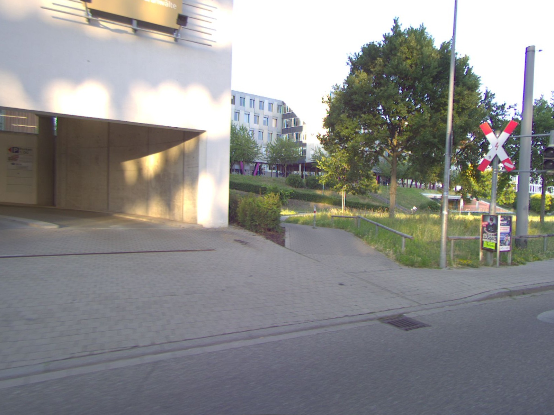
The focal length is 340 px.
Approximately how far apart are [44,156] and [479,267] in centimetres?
2007

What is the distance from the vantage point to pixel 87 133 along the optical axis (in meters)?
16.3

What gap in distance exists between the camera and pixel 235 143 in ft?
226

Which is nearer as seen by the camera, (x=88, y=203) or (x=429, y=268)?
(x=429, y=268)

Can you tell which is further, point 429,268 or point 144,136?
point 144,136

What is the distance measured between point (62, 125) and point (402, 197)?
70.9 m

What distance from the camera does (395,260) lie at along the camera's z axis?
857 cm

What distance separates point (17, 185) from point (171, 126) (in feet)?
36.8

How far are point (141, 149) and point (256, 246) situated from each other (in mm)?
8620

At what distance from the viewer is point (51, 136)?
18178 millimetres

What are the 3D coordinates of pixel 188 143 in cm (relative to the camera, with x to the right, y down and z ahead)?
(-348, -243, 1331)

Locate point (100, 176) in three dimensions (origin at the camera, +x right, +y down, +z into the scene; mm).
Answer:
(-8397, -1403, 16066)

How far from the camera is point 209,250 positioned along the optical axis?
8446 mm

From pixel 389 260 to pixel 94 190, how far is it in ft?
46.2

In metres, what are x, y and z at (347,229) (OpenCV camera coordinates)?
(2.89, 0.87, 14.03)

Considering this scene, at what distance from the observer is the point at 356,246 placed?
9979 mm

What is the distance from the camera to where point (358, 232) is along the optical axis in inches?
503

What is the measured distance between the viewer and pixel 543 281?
22.9 feet

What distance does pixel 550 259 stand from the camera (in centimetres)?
953

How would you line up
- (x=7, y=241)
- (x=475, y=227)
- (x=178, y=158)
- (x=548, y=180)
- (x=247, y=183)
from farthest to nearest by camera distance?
1. (x=247, y=183)
2. (x=548, y=180)
3. (x=475, y=227)
4. (x=178, y=158)
5. (x=7, y=241)

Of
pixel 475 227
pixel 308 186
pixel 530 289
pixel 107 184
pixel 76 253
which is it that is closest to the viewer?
pixel 530 289

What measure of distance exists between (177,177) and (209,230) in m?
3.54

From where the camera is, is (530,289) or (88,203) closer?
(530,289)
